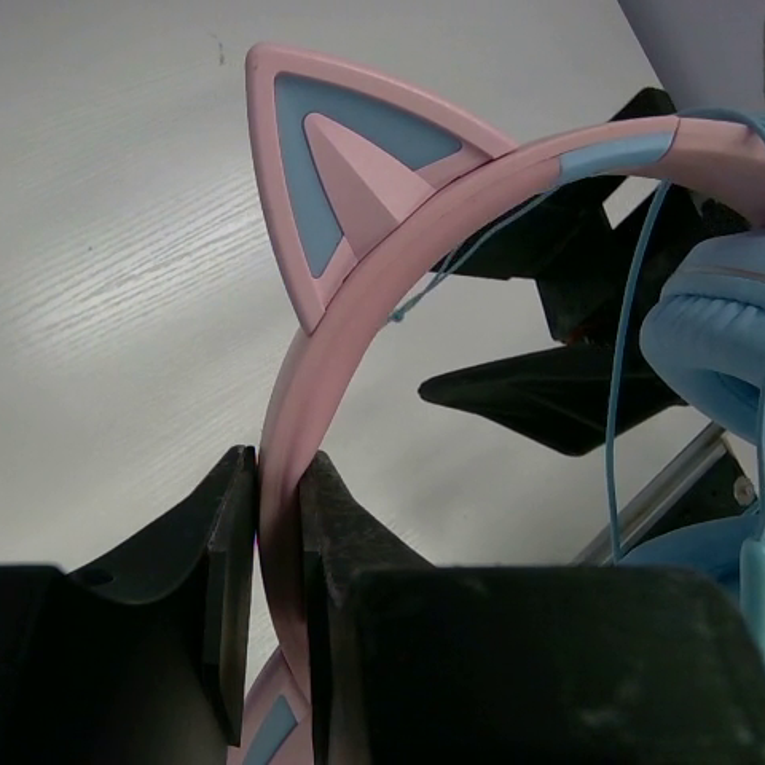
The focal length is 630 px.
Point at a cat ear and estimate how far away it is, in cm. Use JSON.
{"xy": [353, 147], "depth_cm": 11.7}
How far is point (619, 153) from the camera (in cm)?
11.9
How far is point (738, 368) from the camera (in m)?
0.134
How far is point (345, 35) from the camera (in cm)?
52.7
